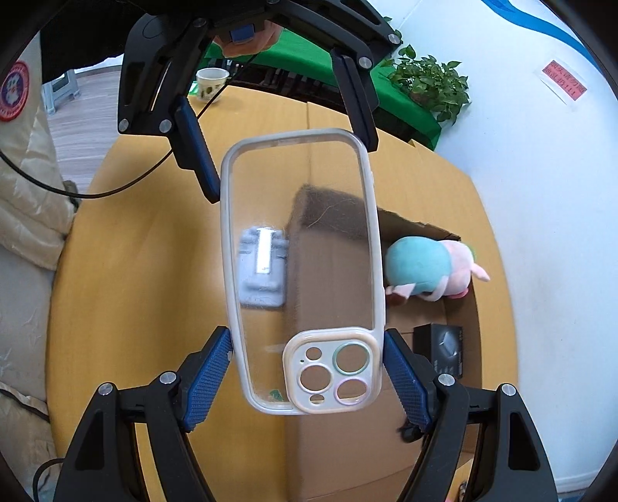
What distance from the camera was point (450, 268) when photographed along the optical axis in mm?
319

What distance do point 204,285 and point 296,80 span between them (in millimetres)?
1044

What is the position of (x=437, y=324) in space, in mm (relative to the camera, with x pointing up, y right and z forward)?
(-94, 214, 336)

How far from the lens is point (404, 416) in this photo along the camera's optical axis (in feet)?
1.002

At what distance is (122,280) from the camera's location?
0.780ft

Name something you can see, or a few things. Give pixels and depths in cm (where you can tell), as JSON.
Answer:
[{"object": "cup", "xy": [211, 80], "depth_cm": 33.1}, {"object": "open cardboard box", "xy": [339, 444], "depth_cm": 25.8}, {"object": "small black box", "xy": [440, 347], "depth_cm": 32.4}, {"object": "clear phone case", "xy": [301, 270]}, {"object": "round wooden table", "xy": [146, 309], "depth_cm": 24.0}, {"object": "potted plant", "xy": [428, 82], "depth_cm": 72.9}]

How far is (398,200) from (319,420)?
46.4 cm

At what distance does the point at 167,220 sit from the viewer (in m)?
0.288

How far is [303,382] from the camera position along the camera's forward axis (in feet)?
0.350

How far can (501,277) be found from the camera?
626 millimetres

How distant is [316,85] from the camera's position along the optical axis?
87.1 cm

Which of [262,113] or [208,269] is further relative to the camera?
[262,113]

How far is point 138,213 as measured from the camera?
274mm

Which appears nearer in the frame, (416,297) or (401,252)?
(401,252)

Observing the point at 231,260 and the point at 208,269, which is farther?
the point at 208,269

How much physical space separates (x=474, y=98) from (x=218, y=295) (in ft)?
4.461

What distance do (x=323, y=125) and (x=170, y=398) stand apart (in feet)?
1.928

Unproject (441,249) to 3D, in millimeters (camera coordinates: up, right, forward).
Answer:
(27, 207, 320)
